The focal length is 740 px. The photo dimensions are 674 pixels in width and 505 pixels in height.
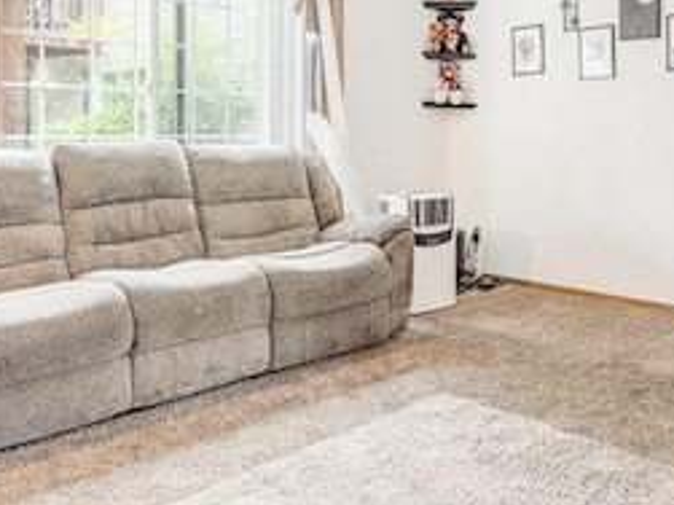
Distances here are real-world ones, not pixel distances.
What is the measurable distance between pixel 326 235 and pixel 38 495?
1.93m

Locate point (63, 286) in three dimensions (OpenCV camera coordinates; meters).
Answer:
(-0.99, 0.10, 3.16)

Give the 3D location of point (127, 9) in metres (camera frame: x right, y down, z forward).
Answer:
(-1.06, -1.29, 4.06)

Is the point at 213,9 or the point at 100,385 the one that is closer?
the point at 100,385

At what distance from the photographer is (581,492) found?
2.16 m

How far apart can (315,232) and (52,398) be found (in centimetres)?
161

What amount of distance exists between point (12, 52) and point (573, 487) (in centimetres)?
312

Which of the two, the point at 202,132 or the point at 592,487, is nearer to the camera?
the point at 592,487

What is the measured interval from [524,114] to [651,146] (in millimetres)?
989

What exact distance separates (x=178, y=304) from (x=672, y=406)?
1913 millimetres

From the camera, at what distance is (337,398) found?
311 centimetres

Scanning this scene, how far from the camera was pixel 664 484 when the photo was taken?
2143 mm

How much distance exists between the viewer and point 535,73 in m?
4.76

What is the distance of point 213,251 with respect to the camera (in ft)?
12.4

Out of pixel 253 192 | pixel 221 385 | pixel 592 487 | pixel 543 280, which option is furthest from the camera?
pixel 543 280

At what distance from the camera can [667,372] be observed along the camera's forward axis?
313cm

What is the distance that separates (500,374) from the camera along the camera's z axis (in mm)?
3244

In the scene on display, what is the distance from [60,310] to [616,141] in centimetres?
315

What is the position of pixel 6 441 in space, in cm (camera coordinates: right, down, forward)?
(-101, 58, 281)

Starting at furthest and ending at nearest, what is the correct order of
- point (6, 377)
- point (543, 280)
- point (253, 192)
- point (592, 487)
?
1. point (543, 280)
2. point (253, 192)
3. point (6, 377)
4. point (592, 487)

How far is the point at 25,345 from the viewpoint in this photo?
272cm

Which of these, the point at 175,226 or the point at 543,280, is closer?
the point at 175,226

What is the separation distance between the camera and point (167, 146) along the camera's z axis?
12.5 ft
